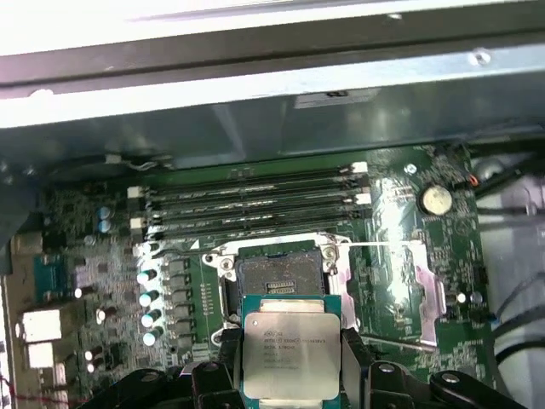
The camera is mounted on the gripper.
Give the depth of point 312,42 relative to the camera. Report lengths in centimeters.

Looks like 8.5 cm.

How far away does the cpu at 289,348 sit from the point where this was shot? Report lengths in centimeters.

Close to 14.7 cm.

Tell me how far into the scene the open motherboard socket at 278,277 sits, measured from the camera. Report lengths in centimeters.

I'd say 23.1 cm.

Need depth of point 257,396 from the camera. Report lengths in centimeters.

The camera is 14.7 cm from point 257,396.

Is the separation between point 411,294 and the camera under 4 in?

No.

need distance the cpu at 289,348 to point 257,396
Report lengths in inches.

1.0 in

